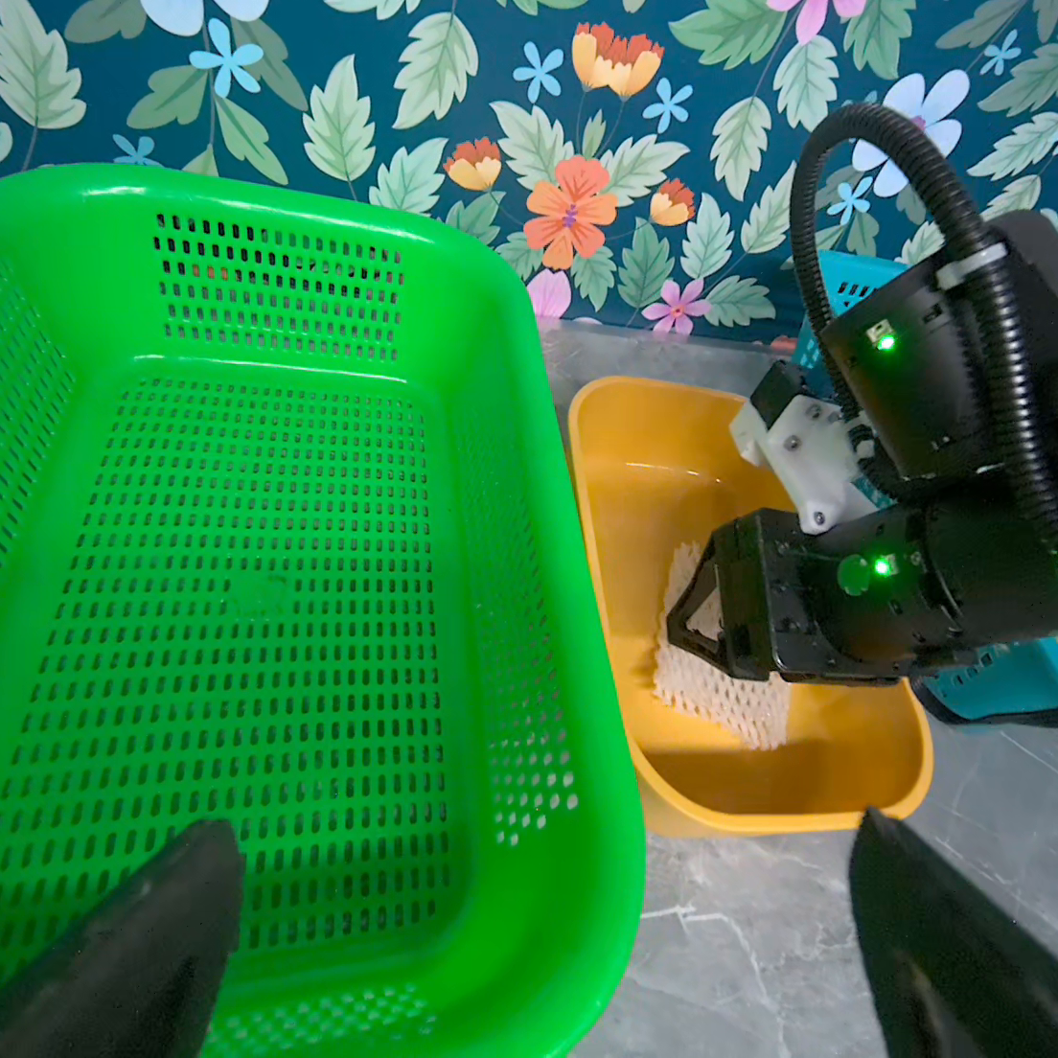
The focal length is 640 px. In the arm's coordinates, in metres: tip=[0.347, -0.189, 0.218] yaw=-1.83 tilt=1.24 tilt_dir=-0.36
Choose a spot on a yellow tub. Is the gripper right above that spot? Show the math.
Yellow tub: pixel (652, 467)
Going straight down, the gripper lands at: (401, 1016)
Offset right in the image ≈ 0.124 m
Offset up in the image ≈ 0.287 m
Image right, in the arm's axes = (cos(yaw), sin(yaw)) = (cos(-1.83), sin(-1.83)) = (-0.256, -0.967)
Image up, in the arm's axes = (-sin(yaw), cos(yaw)) = (0.967, -0.256)
Move = offset right × image right + offset up × image up = 0.124 × (-0.256, -0.967) + 0.287 × (0.967, -0.256) = (0.246, -0.193) m
Target = tip + move = (0.347, -0.189) + (0.246, -0.193) = (0.593, -0.382) m
Distance to move = √(0.246² + (-0.193)²) = 0.313 m
Lined up (within 0.02 m)? 0.313 ≥ 0.02, so no
